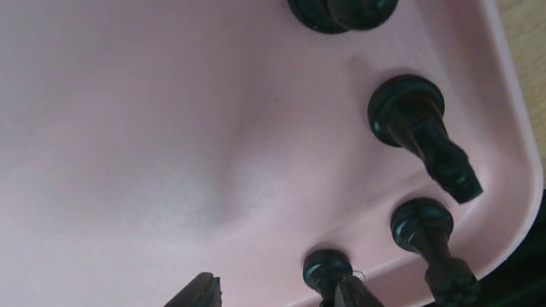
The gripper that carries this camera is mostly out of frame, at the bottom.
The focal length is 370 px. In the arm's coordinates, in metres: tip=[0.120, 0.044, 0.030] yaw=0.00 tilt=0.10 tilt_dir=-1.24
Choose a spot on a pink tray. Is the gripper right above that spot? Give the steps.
Pink tray: pixel (175, 133)
Going straight down, the gripper lands at: (280, 240)
Error right in the picture ≈ -0.027 m
Error up in the picture ≈ 0.037 m
Picture right, in the arm's axes = (cos(yaw), sin(yaw)) = (cos(0.00), sin(0.00)) = (1.000, 0.000)
Picture up, in the arm's axes = (-sin(yaw), cos(yaw)) = (0.000, 1.000)
Move = error right × picture right + error up × picture up = -0.027 × (1.000, 0.000) + 0.037 × (0.000, 1.000) = (-0.027, 0.037) m
Goal = tip + move = (0.120, 0.044) + (-0.027, 0.037) = (0.093, 0.081) m
Length of the move = √((-0.027)² + 0.037²) = 0.046 m
Lined up (within 0.02 m)? 0.046 ≥ 0.02, so no
